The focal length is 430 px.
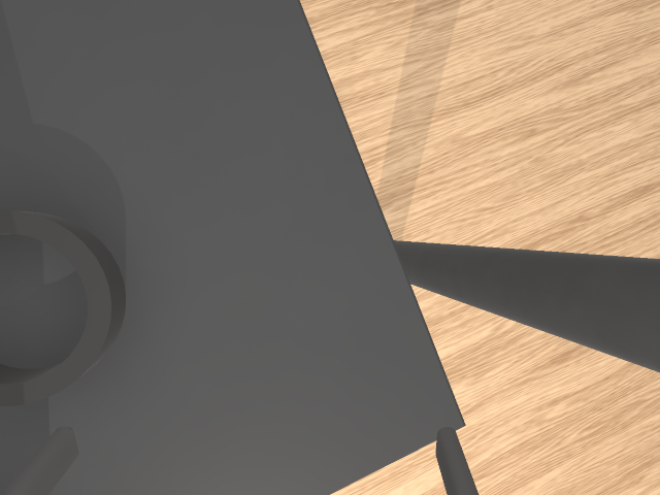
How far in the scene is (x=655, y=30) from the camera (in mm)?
1256

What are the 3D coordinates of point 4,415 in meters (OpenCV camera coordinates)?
(-0.180, 0.093, 0.236)

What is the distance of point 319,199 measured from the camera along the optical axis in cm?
25.9

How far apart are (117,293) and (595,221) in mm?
1360

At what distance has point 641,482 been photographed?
130.9cm

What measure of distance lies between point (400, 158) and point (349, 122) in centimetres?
16.9

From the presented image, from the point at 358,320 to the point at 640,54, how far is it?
146.8 cm

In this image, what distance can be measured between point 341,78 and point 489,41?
0.433 metres

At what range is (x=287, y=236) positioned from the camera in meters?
0.257

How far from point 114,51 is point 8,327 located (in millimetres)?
164

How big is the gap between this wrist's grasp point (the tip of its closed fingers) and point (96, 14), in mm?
240

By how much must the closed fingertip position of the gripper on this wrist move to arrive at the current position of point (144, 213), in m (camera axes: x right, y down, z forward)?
(-0.083, -0.078, 0.113)

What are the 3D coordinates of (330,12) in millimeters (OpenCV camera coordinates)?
(1, -608, 1102)

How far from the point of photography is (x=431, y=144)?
1.159 metres

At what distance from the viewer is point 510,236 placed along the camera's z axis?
1.207 m

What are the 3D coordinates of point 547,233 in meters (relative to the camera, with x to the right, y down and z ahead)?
(0.626, -0.040, 1.225)

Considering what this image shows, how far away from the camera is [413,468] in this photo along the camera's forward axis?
1187 millimetres

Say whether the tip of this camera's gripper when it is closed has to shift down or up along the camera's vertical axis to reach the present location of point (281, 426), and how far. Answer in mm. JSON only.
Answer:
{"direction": "down", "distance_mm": 51}

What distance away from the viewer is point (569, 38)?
3.980 ft

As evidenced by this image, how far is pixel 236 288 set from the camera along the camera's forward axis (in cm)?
25.3

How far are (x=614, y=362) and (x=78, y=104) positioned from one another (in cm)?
150.0
